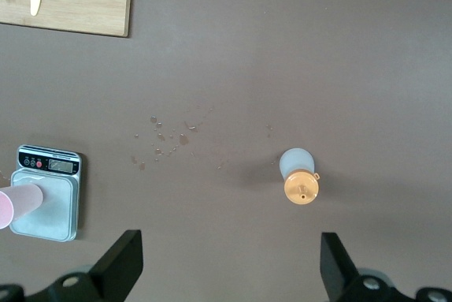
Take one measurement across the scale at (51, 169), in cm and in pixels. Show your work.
Physical size ~ 19.8 cm
Opposite edges: (41, 237), (48, 148)
Size in the image = sqrt((48 - 41)**2 + (237 - 148)**2) = 89 px
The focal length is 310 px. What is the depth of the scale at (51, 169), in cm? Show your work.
Distance from the camera = focal length * physical size / size in the image = 310 * 19.8 / 89 = 69.0 cm
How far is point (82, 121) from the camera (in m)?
0.663
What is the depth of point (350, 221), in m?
0.635
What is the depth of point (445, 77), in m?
0.586
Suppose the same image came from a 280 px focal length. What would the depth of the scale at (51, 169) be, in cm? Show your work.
Distance from the camera = focal length * physical size / size in the image = 280 * 19.8 / 89 = 62.3 cm
